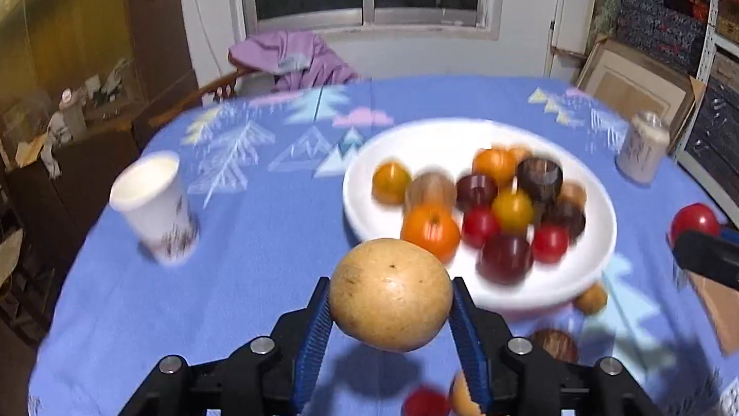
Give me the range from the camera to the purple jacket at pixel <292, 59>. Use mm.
942 millimeters
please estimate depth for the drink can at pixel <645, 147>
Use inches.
12 inches
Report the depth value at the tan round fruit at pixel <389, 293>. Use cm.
10 centimeters
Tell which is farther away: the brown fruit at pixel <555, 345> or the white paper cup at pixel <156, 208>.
The white paper cup
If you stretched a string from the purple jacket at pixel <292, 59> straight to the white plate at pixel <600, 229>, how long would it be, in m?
1.01 meters
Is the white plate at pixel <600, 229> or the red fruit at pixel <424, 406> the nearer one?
The red fruit
